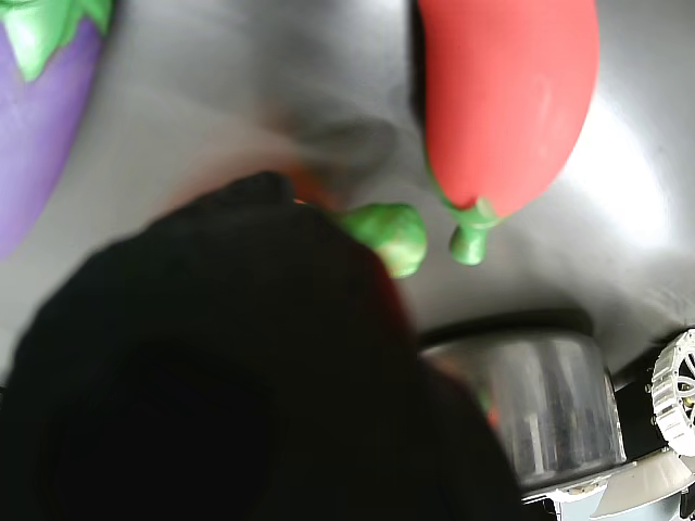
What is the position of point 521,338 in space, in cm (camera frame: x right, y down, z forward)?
(10.0, 4.0, 23.6)

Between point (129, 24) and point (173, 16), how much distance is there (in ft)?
0.040

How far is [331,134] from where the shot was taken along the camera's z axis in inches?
5.33

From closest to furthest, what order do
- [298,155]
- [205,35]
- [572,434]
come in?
[205,35] < [298,155] < [572,434]

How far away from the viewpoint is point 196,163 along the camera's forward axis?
0.462 ft

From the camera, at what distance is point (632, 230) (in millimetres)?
184

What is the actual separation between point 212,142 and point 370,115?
48mm

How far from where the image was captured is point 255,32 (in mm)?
104

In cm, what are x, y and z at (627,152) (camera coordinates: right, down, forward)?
(10.8, -4.2, 14.2)

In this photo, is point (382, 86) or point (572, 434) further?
point (572, 434)

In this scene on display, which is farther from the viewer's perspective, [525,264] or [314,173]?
[525,264]

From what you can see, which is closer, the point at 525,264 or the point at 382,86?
the point at 382,86

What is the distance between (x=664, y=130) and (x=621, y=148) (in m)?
0.021

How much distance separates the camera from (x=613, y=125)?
131 mm

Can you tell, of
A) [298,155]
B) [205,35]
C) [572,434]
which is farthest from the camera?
[572,434]

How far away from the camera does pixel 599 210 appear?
17.0 centimetres

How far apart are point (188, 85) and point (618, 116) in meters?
0.137

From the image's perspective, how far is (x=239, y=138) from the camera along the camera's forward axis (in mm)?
134

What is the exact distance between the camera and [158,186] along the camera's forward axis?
0.148 metres

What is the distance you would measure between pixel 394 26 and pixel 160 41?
0.060 metres

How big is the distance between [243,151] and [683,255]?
0.794 feet

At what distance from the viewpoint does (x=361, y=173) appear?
15.0cm

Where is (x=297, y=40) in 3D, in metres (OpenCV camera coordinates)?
(-0.010, -0.057, 0.108)
